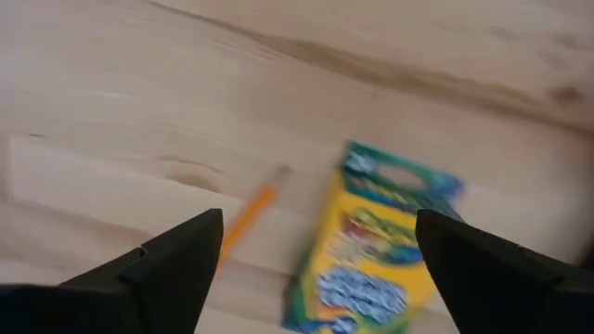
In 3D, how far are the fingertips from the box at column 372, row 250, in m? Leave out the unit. 0.058
